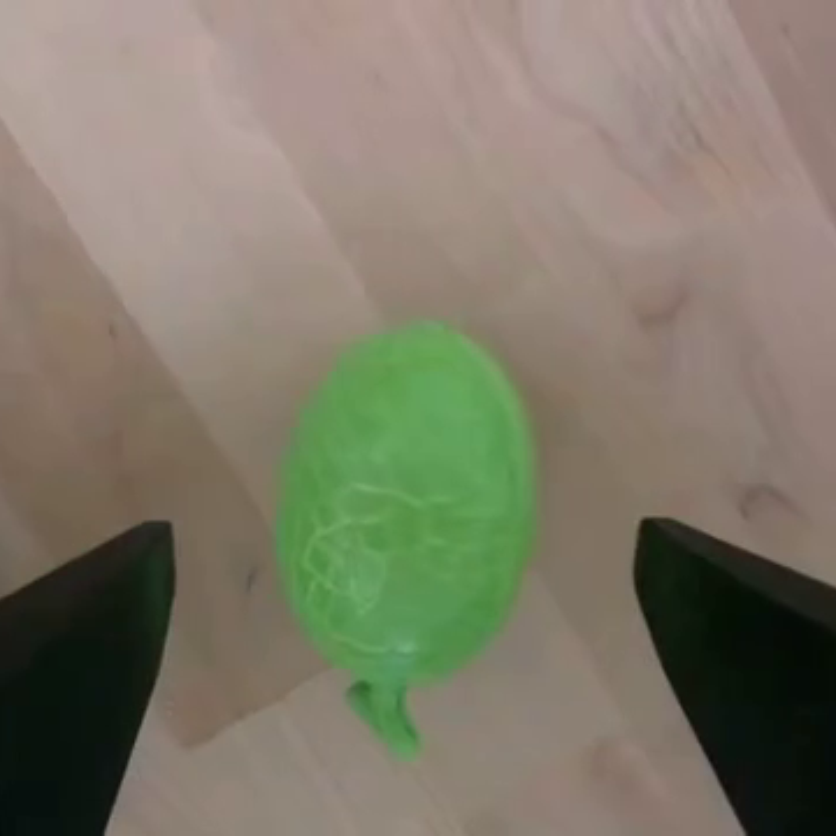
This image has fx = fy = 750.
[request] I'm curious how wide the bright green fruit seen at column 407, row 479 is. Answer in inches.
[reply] 1.8 in.
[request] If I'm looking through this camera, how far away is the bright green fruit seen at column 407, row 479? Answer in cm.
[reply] 12.6 cm.
